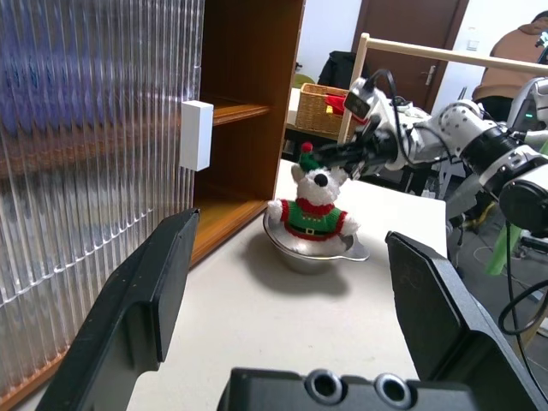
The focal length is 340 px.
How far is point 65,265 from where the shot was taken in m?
0.232

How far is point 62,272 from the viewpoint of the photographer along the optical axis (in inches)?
9.16

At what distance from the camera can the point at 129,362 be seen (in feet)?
0.228

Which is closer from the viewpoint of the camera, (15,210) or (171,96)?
(15,210)

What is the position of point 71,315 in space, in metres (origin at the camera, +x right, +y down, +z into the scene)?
(-0.152, 0.082, 0.251)

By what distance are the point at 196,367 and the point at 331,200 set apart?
0.253 metres

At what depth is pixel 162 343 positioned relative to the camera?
0.074 m

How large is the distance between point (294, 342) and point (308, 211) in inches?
6.80

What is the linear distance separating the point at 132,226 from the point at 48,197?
0.083 metres

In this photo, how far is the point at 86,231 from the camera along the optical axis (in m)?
0.241

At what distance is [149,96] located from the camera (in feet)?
0.840

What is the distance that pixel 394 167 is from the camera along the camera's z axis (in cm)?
45.8

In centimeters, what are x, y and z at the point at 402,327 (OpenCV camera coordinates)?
(3.7, 3.5, 9.6)

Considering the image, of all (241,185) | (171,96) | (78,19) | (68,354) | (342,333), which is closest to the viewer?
(68,354)

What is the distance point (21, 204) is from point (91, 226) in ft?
0.177

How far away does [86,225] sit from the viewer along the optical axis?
23.8cm

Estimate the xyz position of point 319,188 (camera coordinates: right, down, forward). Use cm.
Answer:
(5.8, -2.3, 43.0)

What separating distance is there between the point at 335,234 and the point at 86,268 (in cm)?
30.5

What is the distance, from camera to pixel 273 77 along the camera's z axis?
473 millimetres

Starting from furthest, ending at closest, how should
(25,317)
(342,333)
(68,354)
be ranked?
(342,333)
(25,317)
(68,354)

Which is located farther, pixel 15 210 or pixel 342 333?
pixel 342 333

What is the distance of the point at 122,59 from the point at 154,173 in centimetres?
9.6

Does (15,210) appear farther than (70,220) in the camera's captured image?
No
